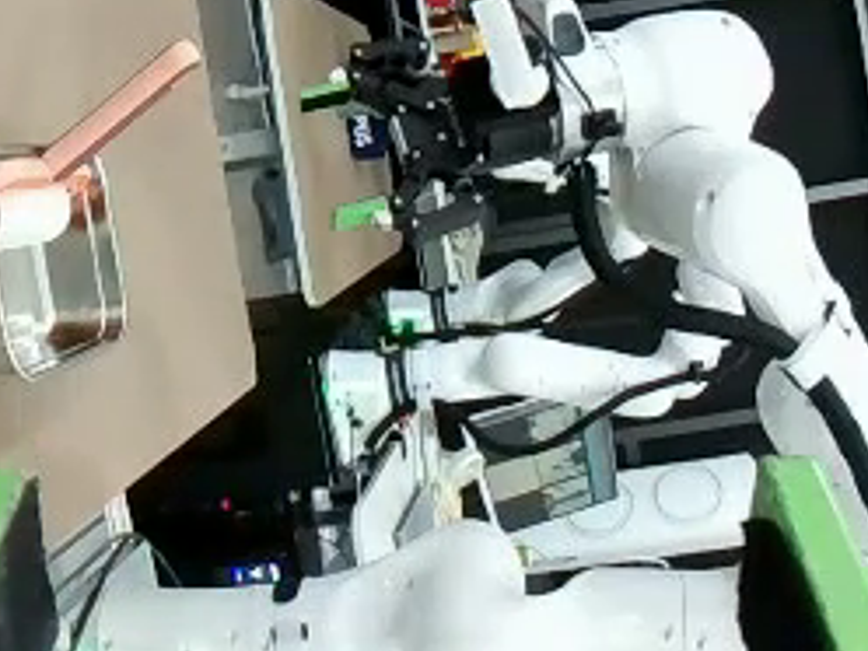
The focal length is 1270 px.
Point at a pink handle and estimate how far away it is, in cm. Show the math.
Pixel: (180, 57)
Edge pixels: (15, 184), (198, 55)
Size in the image = sqrt((198 - 15)^2 + (184 - 55)^2) = 224 px
True size ≈ 12.3 cm
Depth = focal length * true size / size in the image = 1270 * 12.3 / 224 = 69.7 cm
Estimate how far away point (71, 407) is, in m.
0.81
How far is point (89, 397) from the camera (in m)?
0.85
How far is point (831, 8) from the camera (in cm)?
466.3
